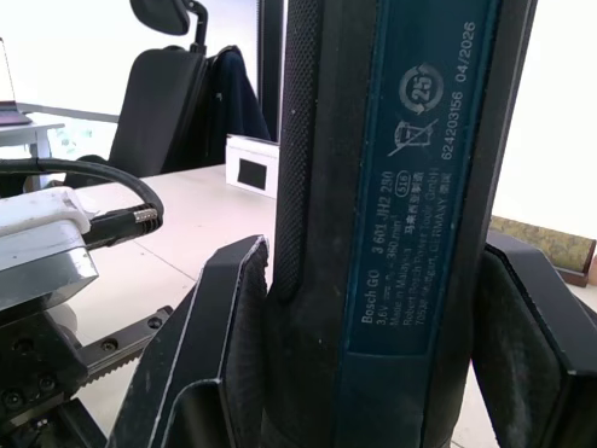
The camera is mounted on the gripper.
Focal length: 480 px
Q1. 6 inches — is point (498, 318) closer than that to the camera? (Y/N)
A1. Y

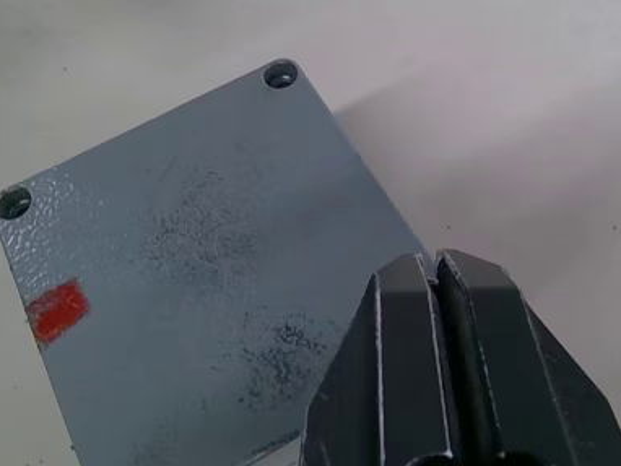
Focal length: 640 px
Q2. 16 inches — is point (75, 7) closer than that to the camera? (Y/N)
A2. Y

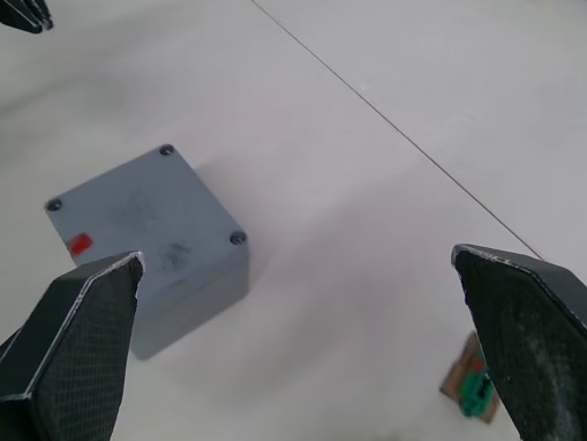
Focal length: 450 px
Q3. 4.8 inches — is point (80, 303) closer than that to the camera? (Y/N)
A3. Y

